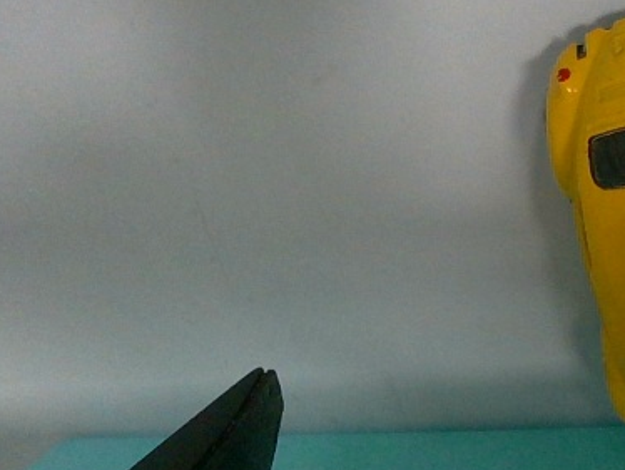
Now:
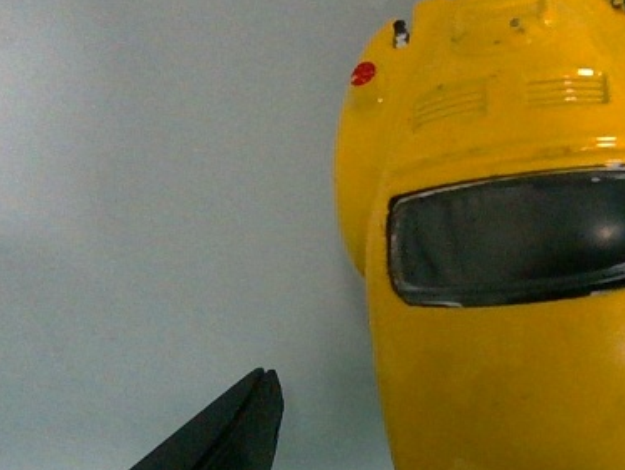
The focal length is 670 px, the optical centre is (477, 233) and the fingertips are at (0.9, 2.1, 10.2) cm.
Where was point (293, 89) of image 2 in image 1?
[502, 92]
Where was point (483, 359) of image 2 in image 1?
out of view
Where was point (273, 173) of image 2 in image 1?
[490, 144]
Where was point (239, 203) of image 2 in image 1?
[473, 165]
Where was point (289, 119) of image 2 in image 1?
[500, 110]
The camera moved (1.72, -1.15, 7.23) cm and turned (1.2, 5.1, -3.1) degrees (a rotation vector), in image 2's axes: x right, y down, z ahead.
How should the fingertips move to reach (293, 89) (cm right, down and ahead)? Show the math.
Same point in image 1: (502, 92)
Lens distortion: small
Corrected for the turn = (502, 92) rotated by (-1.2, -5.1, 3.1) degrees = (450, 107)
Shift in x = 450 - 293 = 157 px
Pixels from centre = 450 - 477 = -27 px
Depth = (focal length × move right - pixels from centre × move ahead) / shift = (670 × 1.72 - (-27) × 7.23) / 157 = (1152.4 - (-195.21)) / 157 = 1347.61 / 157 = 8.6 cm
Right of the camera = (x - centre x) × depth / focal length = (293 - 477) × 8.6 / 670 = -2.4 cm
Down from the camera = (y - centre y) × depth / focal length = (89 - 233) × 8.6 / 670 = -1.8 cm
Offset = (right, down, depth) - fingertips = (-2.4, -1.8, 8.6) - (0.9, 2.1, 10.2) = (-3.3, -3.9, -1.6) cm
Between the fingers? no
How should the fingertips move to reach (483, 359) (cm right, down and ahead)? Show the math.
Same point in image 1: out of view, so can't triangulate
Depth by eye ≈ 6.5 cm
Right of the camera = (x - centre x) × depth / focal length = (483 - 477) × 6.5 / 670 = 0.1 cm
Down from the camera = (y - centre y) × depth / focal length = (359 - 233) × 6.5 / 670 = 1.2 cm
Offset = (right, down, depth) - fingertips = (0.1, 1.2, 6.5) - (0.9, 2.1, 10.2) = (-0.8, -0.9, -3.7) cm
Between the fingers? no
